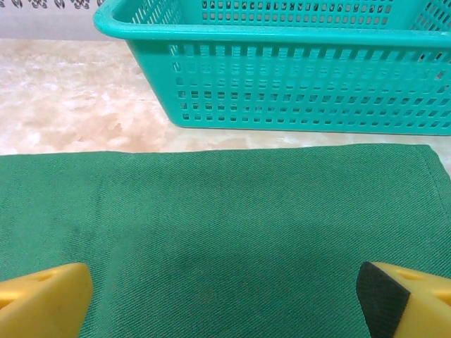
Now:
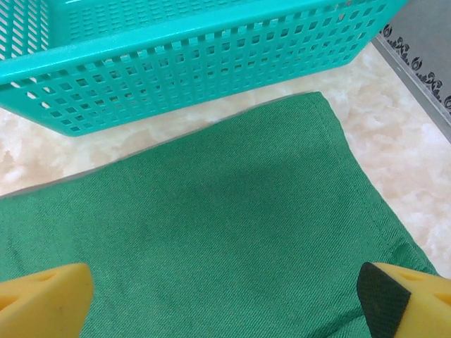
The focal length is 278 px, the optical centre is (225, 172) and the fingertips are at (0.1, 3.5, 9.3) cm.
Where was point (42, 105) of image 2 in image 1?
[177, 80]
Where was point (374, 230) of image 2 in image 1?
out of view
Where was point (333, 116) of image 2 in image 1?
[442, 169]
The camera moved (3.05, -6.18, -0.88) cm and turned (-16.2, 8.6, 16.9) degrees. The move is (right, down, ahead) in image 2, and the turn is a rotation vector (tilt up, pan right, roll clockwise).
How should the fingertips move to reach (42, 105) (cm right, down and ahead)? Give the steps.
Match in image 1: (177, 80)
Lens distortion: small
Without the rotation = (177, 80) rotated by (16.2, -8.6, -16.9) degrees = (79, 4)
Parallax in y = 4 - 105 = -101 px
Pixels from centre = 4 - 172 = -168 px
Depth = (focal length * move down - pixels from centre * move ahead) / parallax = (278 * (-6.18) - (-168) * (-0.88)) / (-101) = (-1718.04 - 147.84) / (-101) = -1865.88 / (-101) = 18.5 cm
Right of the camera = (x - centre x) * depth / focal length = (42 - 225) * 18.5 / 278 = -12.2 cm
Down from the camera = (y - centre y) * depth / focal length = (105 - 172) * 18.5 / 278 = -4.5 cm
From the fingertips = (right, down, depth) - fingertips = (-12.2, -4.5, 18.5) - (0.1, 3.5, 9.3) = (-12.3, -8.0, 9.2) cm
If I closed now, would that point be between the fingertips? no
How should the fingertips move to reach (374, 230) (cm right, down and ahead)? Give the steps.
Match in image 1: out of view, so can't triangulate
Depth by eye ≈ 20.0 cm
Right of the camera ≈ 10.8 cm
Down from the camera ≈ 4.3 cm
From the fingertips = (right, down, depth) - fingertips = (10.8, 4.3, 20.0) - (0.1, 3.5, 9.3) = (10.7, 0.8, 10.7) cm
If I closed now, would that point be between the fingertips? no
